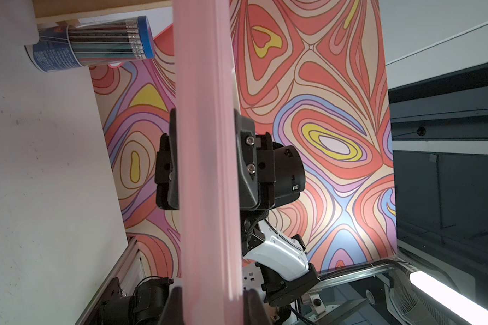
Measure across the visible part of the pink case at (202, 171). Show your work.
Real size ≈ 1.8 cm
Endpoints: (178, 172), (237, 170)
Size in pixels = √((237 − 178)² + (172 − 170)²) = 59 px
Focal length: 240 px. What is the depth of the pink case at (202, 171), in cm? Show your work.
Distance = focal length × real size ÷ size in pixels = 240 × 1.8 ÷ 59 = 7.3 cm
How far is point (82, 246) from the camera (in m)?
0.461
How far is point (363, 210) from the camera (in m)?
0.854
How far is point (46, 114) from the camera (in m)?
0.422
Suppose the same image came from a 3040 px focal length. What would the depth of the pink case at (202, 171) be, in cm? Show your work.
Distance = focal length × real size ÷ size in pixels = 3040 × 1.8 ÷ 59 = 92.7 cm
